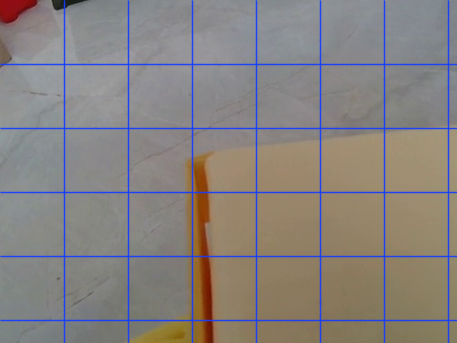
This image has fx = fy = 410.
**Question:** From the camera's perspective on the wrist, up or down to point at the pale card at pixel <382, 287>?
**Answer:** up

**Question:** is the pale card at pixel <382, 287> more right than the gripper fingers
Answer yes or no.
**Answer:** yes

